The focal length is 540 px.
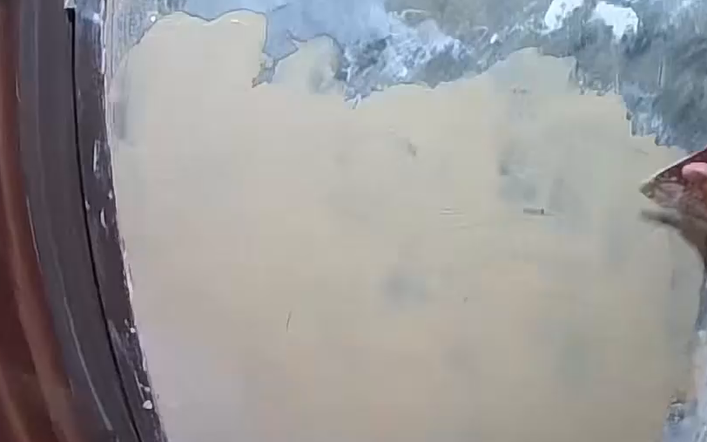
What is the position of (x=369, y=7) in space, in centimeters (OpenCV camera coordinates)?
(0.8, -15.7, 37.6)

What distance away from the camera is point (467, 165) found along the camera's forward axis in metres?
0.406

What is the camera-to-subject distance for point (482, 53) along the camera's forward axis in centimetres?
37.7

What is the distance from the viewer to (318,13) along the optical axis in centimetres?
37.9

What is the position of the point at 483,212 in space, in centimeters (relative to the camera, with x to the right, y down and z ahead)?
(10.2, -0.7, 41.7)

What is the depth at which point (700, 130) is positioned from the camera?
14.84 inches

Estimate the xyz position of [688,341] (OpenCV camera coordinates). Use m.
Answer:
(0.317, 0.120, 0.434)

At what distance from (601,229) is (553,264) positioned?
51 mm

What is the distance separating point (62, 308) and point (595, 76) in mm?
544

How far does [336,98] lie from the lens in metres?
0.399

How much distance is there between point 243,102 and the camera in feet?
1.319

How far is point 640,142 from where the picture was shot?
0.385m

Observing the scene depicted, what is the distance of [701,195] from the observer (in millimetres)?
364

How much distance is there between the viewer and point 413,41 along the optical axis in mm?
379
